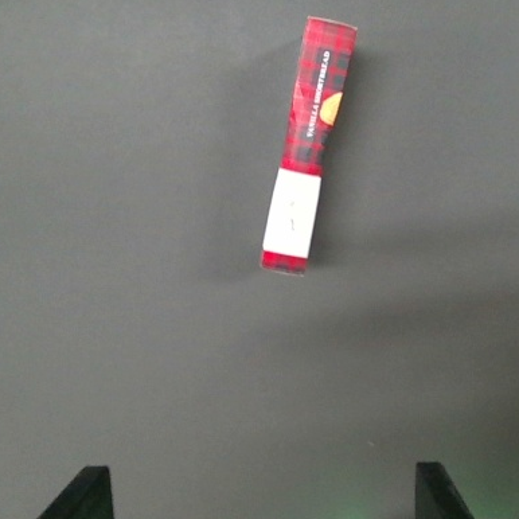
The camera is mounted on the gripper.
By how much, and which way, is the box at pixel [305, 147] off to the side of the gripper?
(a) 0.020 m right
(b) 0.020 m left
a
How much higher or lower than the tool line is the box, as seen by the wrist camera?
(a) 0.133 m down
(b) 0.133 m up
b
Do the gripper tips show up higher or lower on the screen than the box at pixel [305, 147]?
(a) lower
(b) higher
a
